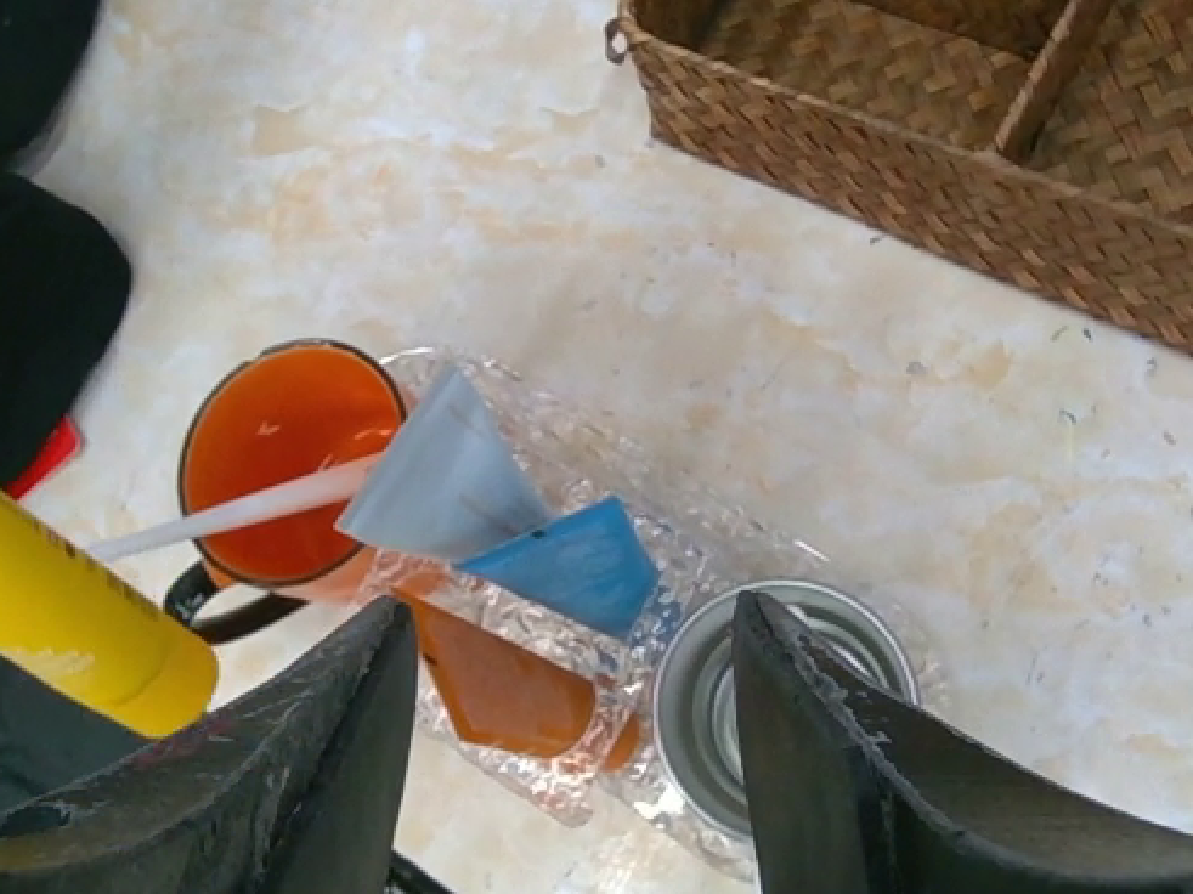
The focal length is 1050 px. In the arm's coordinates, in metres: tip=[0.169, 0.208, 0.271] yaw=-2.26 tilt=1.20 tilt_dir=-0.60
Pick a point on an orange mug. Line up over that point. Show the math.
Orange mug: pixel (302, 411)
Going straight down, the gripper lands at: (748, 737)
Gap right in the image ~ -0.156 m
Gap up in the image ~ 0.118 m
Image right, in the arm's axes = (cos(yaw), sin(yaw)) = (cos(-2.26), sin(-2.26)) = (-0.636, -0.772)
Image up, in the arm's axes = (-sin(yaw), cos(yaw)) = (0.772, -0.636)
Move = gap right * image right + gap up * image up = -0.156 * (-0.636, -0.772) + 0.118 * (0.772, -0.636) = (0.190, 0.045) m
New position = tip + move = (0.169, 0.208) + (0.190, 0.045) = (0.359, 0.253) m
Distance to move = sqrt(0.190**2 + 0.045**2) = 0.195 m
Lined up already (within 0.02 m)? 0.195 >= 0.02, so no
